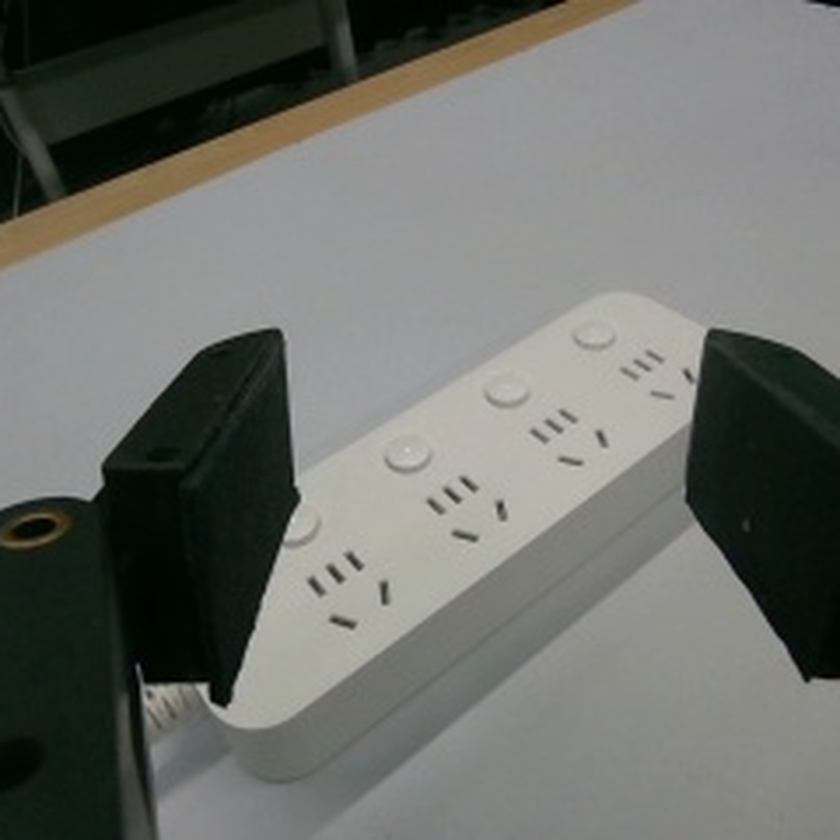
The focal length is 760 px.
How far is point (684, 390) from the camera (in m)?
0.254
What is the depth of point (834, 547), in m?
0.080
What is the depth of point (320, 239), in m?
0.410
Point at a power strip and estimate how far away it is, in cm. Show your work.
Position in the image: (474, 498)
Edges: (386, 428), (520, 612)
Size in the image = √((520 − 386)² + (612 − 428)²) = 228 px
Actual size ≈ 7.3 cm
Depth = focal length × actual size / size in the image = 760 × 7.3 / 228 = 24.3 cm
